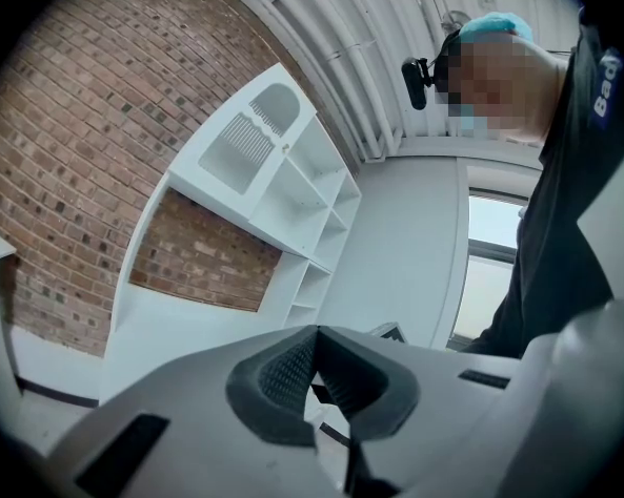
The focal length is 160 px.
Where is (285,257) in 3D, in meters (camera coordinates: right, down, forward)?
(-0.164, 0.055, 0.975)

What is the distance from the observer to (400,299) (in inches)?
40.82

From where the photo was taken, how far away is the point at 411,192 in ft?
4.34

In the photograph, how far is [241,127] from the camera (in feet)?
1.44

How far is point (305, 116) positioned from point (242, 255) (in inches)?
31.42

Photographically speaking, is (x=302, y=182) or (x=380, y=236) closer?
(x=302, y=182)

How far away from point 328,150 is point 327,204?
0.35 meters

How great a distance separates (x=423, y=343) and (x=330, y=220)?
1069mm

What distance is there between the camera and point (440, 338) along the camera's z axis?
79.1cm

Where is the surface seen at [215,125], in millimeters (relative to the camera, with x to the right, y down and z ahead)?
(-300, -381, 374)

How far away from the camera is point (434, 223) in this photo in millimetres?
1116

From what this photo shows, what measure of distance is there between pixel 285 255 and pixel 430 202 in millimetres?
1331

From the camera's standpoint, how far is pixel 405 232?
1.22m

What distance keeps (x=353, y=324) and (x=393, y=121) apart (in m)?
2.15

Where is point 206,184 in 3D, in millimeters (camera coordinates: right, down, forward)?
(-315, -194, 409)

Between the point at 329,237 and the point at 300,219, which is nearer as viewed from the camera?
the point at 300,219

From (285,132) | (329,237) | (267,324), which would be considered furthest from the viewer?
(329,237)

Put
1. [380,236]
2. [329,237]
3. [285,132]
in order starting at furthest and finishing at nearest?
[380,236] > [329,237] > [285,132]

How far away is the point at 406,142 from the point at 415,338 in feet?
6.46

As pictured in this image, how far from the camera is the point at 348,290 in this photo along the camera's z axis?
1264 mm

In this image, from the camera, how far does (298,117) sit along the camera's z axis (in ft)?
1.93

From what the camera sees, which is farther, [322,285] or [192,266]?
[322,285]

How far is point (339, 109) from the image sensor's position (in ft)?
3.89
